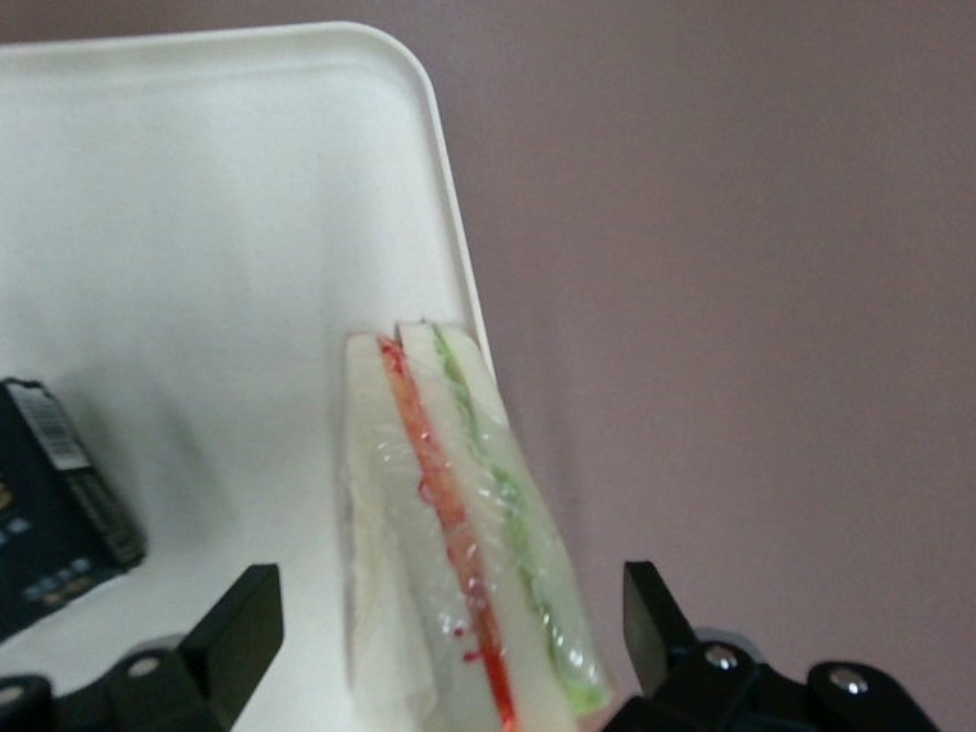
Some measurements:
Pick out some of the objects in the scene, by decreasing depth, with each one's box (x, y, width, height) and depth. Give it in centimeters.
white plastic tray: [0, 23, 485, 709]; 22.2 cm
black box: [0, 378, 145, 262]; 18.0 cm
wrapped sandwich: [346, 323, 266, 409]; 15.8 cm

